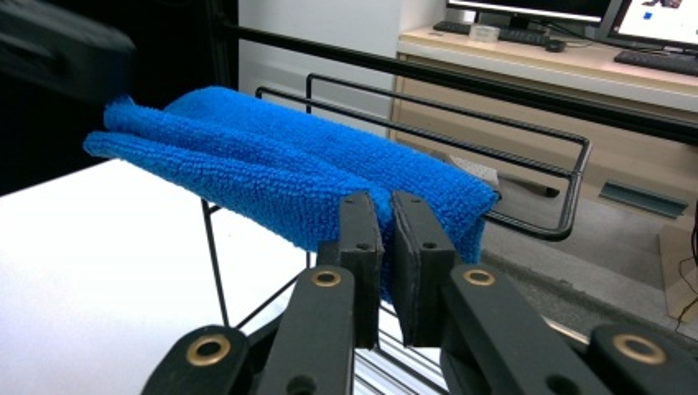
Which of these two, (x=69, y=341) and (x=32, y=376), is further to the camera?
(x=69, y=341)

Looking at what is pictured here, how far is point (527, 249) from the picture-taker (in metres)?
1.471

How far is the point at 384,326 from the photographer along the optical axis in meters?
0.395

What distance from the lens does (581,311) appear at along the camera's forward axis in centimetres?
121.8

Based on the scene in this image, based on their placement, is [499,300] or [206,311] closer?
[499,300]

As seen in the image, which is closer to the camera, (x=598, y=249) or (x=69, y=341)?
(x=69, y=341)

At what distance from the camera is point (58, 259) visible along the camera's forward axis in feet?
1.460

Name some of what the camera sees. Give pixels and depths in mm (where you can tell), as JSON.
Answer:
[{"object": "rack", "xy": [568, 190]}, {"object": "folded cloth", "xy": [288, 173], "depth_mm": 120}]

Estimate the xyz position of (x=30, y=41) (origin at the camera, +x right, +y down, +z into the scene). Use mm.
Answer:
(-123, -60, 138)

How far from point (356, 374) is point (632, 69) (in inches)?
48.67

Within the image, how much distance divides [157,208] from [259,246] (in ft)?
0.619

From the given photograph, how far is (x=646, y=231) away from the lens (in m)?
1.623

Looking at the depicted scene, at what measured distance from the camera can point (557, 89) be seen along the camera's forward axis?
43.85 inches

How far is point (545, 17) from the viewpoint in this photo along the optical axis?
1391 millimetres

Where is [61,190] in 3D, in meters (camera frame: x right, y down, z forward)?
(-0.461, -0.011, 0.571)

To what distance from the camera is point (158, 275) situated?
435 mm

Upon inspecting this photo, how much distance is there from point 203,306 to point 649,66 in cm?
138.2

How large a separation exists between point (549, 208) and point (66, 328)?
6.093 ft
